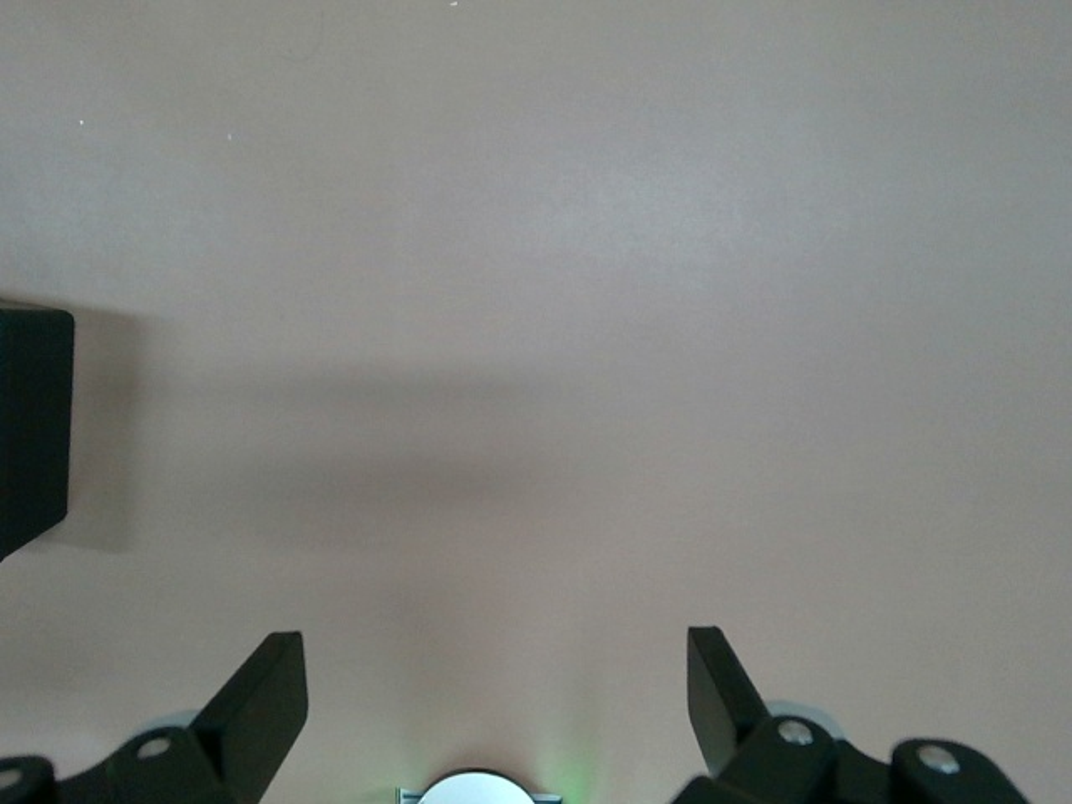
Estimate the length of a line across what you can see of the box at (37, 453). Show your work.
True size ≈ 22.0 cm
Edges: (37, 307), (37, 536)
Size in pixels = 536 − 307 = 229 px
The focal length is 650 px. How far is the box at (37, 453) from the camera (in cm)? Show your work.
Distance from the camera = focal length × true size / size in pixels = 650 × 22.0 / 229 = 62.4 cm
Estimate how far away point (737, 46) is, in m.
0.581
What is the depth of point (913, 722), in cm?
70.0
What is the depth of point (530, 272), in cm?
62.4
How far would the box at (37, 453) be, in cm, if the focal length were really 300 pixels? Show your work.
Distance from the camera = focal length × true size / size in pixels = 300 × 22.0 / 229 = 28.8 cm
